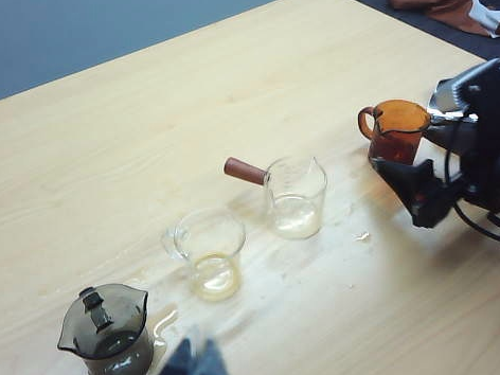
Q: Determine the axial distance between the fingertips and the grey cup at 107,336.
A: approx. 21.2 cm
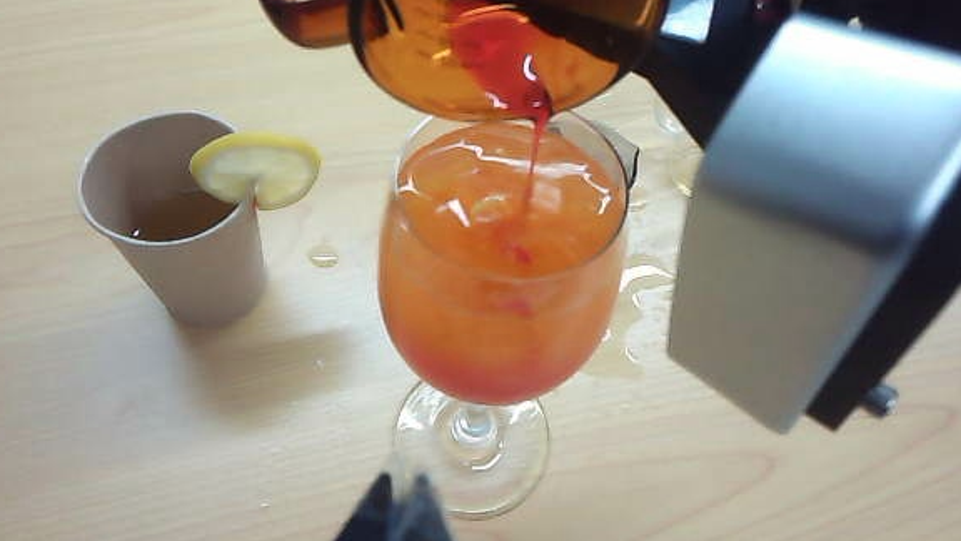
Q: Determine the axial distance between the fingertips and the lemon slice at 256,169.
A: approx. 22.7 cm
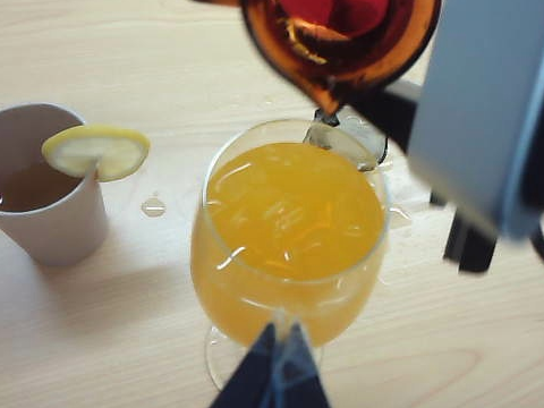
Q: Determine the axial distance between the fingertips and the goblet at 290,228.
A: approx. 7.8 cm
